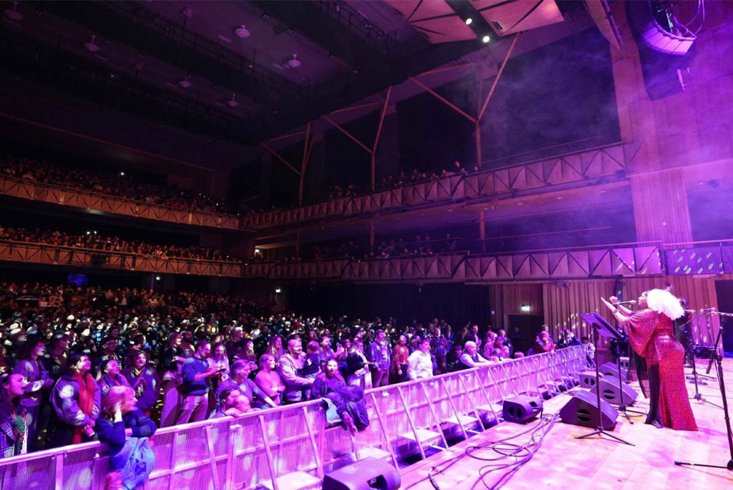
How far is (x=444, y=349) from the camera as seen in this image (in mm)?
10445

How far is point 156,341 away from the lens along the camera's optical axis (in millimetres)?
10734

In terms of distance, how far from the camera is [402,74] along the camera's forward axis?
15828 millimetres

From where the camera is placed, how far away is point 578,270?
13.4m

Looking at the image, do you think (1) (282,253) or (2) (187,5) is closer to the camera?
(2) (187,5)

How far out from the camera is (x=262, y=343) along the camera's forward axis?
33.3 ft

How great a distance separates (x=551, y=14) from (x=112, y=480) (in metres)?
13.2

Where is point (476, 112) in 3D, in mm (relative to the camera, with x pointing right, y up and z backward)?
(4813, 5832, -18047)

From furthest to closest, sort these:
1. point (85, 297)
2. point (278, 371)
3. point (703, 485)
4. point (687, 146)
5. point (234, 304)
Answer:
1. point (234, 304)
2. point (85, 297)
3. point (687, 146)
4. point (278, 371)
5. point (703, 485)

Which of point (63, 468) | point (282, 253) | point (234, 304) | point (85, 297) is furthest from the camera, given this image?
point (282, 253)

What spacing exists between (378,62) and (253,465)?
49.5ft

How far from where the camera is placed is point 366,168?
22.0 metres

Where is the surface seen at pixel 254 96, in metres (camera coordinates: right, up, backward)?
(-4.99, 6.59, -18.30)

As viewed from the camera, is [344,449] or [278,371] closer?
[344,449]

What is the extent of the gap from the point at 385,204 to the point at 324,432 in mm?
14905

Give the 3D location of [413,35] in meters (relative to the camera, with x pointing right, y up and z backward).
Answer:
(1.86, 8.25, -16.16)

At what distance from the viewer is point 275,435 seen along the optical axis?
393 cm

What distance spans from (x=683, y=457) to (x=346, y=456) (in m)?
3.60

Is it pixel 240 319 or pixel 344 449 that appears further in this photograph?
pixel 240 319

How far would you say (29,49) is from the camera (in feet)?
54.1

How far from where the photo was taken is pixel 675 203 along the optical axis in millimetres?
12133

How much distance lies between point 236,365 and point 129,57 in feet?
60.3

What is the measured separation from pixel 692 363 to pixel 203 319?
13097 millimetres
